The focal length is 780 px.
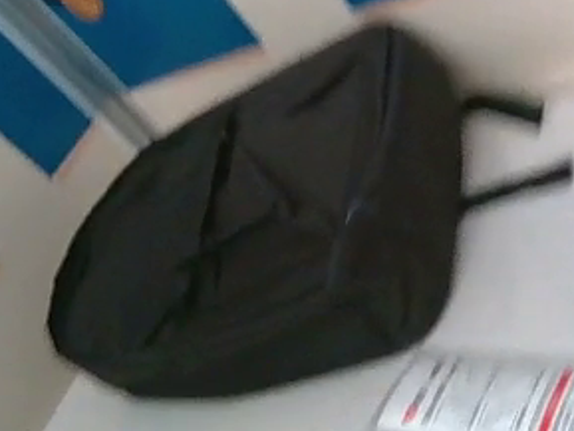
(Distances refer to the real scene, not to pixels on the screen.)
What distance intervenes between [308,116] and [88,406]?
377 millimetres

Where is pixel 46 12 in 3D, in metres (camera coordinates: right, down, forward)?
(-0.283, -0.240, 0.933)

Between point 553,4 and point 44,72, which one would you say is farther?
point 44,72

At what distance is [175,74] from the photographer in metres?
0.933

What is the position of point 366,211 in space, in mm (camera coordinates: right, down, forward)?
(57, -3, 555)

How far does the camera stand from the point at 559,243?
562mm

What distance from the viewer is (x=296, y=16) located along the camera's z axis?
779 millimetres

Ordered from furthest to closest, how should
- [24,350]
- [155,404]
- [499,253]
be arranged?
[24,350], [155,404], [499,253]

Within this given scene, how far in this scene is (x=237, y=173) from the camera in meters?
0.690

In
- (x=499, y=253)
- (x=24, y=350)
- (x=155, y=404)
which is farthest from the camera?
(x=24, y=350)

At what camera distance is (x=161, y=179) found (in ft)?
2.740

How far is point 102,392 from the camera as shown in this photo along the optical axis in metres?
0.823

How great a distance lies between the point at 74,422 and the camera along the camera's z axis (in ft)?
2.682

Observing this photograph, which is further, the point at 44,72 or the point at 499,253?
the point at 44,72

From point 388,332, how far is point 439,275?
60 millimetres

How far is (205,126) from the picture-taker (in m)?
0.804

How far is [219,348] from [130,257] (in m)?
0.201

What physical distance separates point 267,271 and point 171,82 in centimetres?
40.8

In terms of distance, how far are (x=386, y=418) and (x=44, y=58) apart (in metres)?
0.641

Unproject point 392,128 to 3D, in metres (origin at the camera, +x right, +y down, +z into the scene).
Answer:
(0.083, -0.069, 0.609)

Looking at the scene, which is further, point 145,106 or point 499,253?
point 145,106

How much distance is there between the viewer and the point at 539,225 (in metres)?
0.587

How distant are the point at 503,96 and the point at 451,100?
2.32 inches
